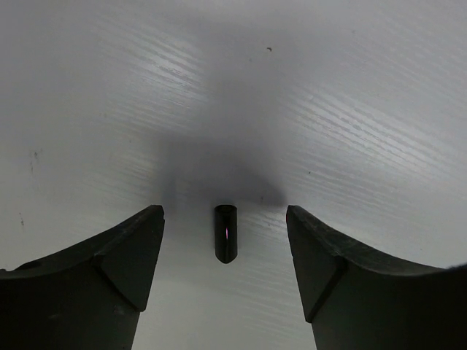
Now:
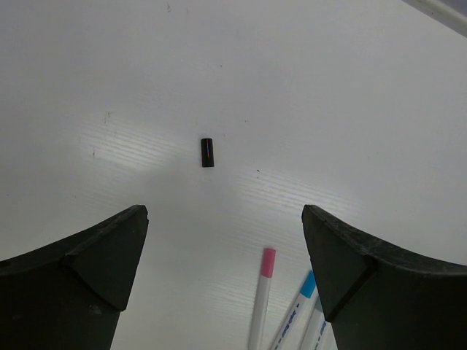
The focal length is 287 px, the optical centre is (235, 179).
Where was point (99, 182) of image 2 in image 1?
hidden
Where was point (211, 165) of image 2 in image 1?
[232, 257]
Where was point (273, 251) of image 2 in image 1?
out of view
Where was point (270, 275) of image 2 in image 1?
out of view
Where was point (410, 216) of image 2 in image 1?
out of view
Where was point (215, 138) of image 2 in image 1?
[244, 207]
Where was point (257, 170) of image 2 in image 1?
hidden
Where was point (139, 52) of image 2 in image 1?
[76, 19]
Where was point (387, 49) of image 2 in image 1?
out of view
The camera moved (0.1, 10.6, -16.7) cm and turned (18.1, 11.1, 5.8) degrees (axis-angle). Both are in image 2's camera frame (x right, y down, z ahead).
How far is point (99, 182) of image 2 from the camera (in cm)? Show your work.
Match in image 1: hidden, so can't triangulate
Estimated depth ≈ 28.1 cm
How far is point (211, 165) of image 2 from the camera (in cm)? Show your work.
Match in image 1: (232, 257)
Lens distortion: small
With the camera's turn undone = (232, 257) rotated by (-18.1, -11.1, -5.8) degrees = (185, 374)
Parallax in y = 374 - 165 = 209 px
Pixels from centre = 374 - 179 = 195 px
Depth = (focal length · move down - pixels from centre · move ahead) / parallax = (287 · 10.6 - 195 · (-16.7)) / 209 = (3042.2 - (-3256.5)) / 209 = 6298.7 / 209 = 30.1 cm
